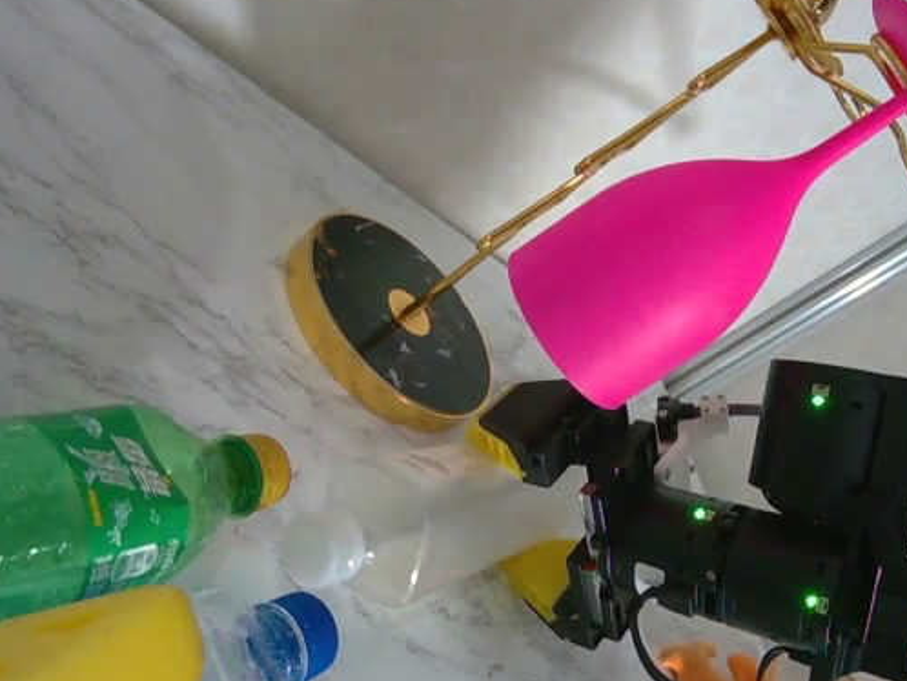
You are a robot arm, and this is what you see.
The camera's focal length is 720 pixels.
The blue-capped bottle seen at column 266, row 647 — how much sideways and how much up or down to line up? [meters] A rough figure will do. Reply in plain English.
To line the gripper up with the blue-capped bottle seen at column 266, row 647, it should move 0.10m to the left and 0.12m down.
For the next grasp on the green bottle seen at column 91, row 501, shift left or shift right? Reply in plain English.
The green bottle seen at column 91, row 501 is positioned to the gripper's left.
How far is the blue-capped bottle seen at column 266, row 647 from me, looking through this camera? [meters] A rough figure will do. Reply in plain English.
Measured from the camera, the blue-capped bottle seen at column 266, row 647 is 0.24m away.
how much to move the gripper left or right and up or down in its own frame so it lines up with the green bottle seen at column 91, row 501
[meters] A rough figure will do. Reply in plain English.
The sideways and vertical offset from the gripper's axis to the green bottle seen at column 91, row 501 is 0.13m to the left and 0.05m down.
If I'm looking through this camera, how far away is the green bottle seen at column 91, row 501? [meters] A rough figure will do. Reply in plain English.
Seen from the camera, the green bottle seen at column 91, row 501 lies at a depth of 0.19m.
